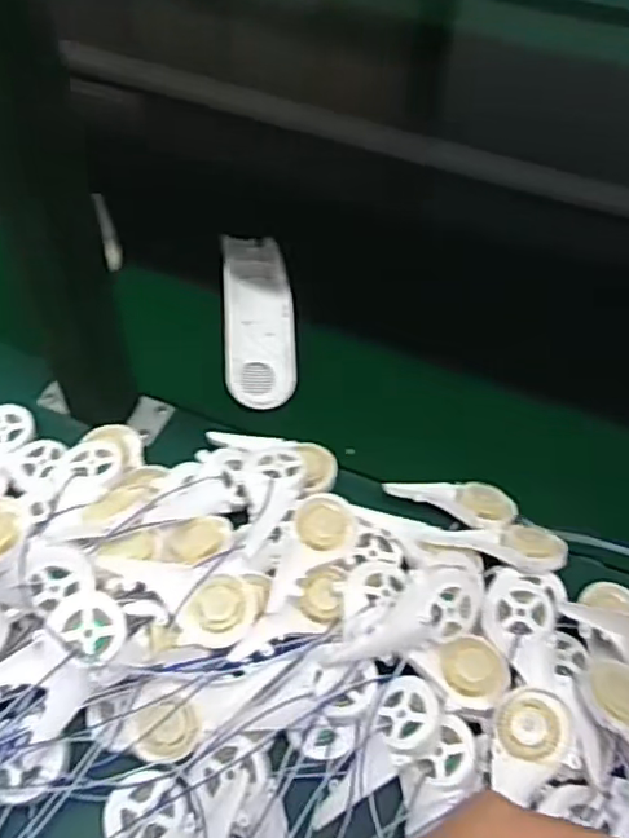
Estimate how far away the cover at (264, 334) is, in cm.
62.7
